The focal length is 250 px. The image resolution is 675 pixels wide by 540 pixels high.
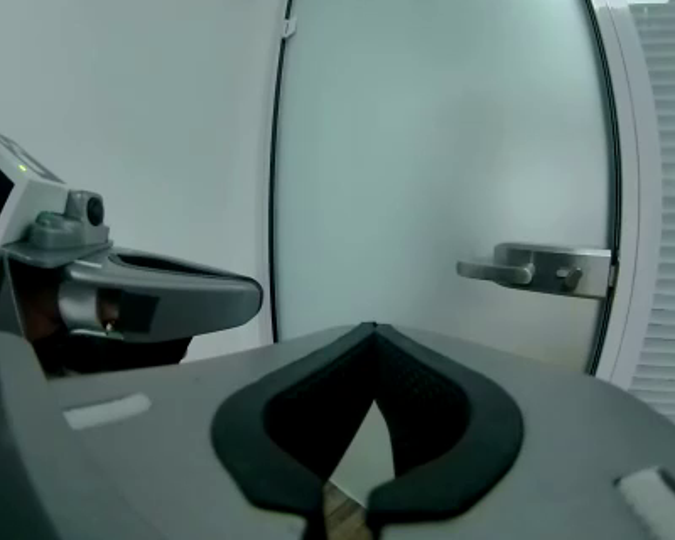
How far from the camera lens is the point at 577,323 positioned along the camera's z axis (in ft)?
0.850

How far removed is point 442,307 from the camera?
16.49 inches

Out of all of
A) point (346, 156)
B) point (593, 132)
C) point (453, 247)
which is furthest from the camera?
point (346, 156)

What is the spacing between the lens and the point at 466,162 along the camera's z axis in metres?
0.334

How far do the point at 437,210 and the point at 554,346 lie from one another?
0.906ft

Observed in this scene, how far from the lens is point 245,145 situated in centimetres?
73.9

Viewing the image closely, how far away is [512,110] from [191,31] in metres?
0.960

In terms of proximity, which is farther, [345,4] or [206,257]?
[206,257]

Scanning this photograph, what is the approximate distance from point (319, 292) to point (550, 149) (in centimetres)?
58.4

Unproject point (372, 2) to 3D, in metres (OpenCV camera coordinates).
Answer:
(0.057, -0.610, 0.382)

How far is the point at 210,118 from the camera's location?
672mm

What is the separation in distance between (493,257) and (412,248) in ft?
0.476

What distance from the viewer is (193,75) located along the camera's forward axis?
60.9 cm

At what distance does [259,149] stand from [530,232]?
784mm

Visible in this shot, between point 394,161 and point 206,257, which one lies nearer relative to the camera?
point 394,161

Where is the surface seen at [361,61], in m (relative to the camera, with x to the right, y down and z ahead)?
(0.041, -0.456, 0.441)

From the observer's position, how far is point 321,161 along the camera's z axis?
1.938ft

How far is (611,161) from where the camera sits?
18.4cm

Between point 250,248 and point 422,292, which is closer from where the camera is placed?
point 422,292

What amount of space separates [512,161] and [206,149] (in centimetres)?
80.3

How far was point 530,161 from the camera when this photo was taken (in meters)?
0.263

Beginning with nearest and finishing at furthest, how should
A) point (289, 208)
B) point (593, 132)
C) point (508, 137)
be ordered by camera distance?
point (593, 132) < point (508, 137) < point (289, 208)

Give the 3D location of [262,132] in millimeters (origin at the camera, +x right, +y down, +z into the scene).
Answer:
(-259, -433, 745)
